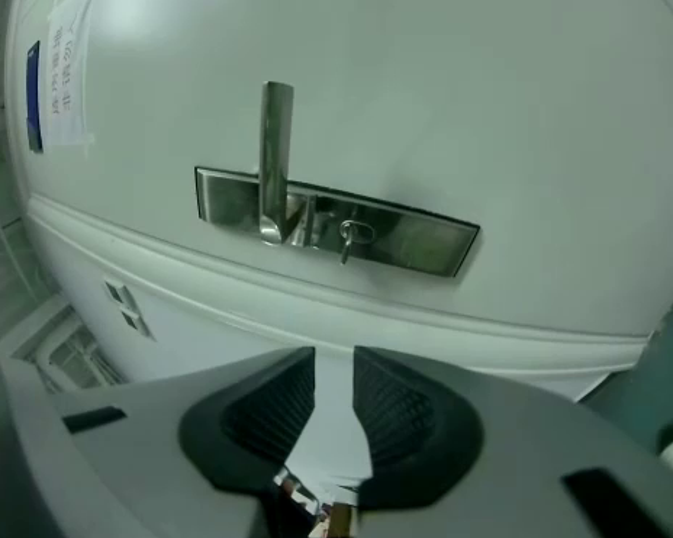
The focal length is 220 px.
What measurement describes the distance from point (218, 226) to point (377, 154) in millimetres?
212

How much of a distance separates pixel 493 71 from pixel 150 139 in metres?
0.39

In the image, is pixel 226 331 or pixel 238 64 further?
pixel 226 331

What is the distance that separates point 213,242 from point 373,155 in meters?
0.23

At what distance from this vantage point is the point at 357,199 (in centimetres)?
20.4

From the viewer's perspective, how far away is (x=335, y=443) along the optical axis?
62.0 centimetres

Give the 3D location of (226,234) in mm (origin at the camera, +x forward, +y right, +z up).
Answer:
(262, -142, 43)

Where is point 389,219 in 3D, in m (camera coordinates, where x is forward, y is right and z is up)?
(0.209, 0.053, 0.048)

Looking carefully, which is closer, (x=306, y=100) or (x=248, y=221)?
(x=306, y=100)

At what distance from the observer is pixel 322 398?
466 mm

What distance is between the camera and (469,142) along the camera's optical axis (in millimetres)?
162

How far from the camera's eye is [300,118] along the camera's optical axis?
0.17 meters

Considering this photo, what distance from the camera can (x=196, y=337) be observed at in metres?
0.43

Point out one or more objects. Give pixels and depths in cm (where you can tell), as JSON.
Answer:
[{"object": "paper notice", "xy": [61, 67]}, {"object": "handle", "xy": [277, 155], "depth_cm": 14.1}, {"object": "plate", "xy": [409, 238], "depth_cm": 21.8}]

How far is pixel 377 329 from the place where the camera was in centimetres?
30.3

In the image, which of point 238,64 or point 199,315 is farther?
point 199,315

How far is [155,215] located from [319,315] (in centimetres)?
28.7

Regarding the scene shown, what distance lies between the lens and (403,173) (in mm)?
189
